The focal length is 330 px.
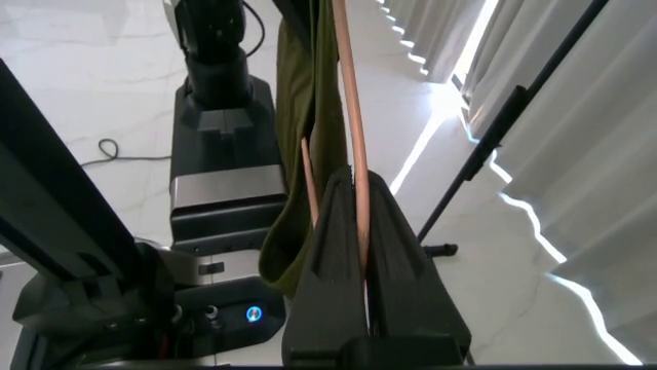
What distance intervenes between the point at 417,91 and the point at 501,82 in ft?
1.685

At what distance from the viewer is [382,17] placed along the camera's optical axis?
2590 mm

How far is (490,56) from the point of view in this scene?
1701 mm

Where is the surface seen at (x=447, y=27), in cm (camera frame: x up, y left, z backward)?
(90.6, -69.3, -189.8)

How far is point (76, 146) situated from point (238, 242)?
1.323 meters

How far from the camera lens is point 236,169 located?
0.447 metres

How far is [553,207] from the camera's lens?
1.380 metres

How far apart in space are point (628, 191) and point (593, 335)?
0.525 metres

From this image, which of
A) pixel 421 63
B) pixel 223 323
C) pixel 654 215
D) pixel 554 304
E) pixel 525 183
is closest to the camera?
pixel 223 323

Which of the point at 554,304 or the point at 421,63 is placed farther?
the point at 421,63

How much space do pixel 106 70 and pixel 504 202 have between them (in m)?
2.049

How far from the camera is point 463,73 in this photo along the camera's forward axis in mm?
1956

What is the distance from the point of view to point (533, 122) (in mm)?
1452

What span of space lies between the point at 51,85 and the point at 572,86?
2.266m

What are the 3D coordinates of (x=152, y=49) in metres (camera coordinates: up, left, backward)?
(0.738, 0.956, -1.801)

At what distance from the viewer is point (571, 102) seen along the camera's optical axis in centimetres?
127.0

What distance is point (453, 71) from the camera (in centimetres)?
199.5

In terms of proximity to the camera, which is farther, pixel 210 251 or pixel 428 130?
pixel 428 130

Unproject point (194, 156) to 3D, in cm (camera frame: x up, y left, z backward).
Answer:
(3.8, 18.0, -45.0)

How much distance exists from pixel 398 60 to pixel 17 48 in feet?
7.078

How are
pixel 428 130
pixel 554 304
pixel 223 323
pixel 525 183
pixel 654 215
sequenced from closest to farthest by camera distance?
1. pixel 223 323
2. pixel 654 215
3. pixel 554 304
4. pixel 525 183
5. pixel 428 130

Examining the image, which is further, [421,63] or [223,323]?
[421,63]

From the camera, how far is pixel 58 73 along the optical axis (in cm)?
160.8
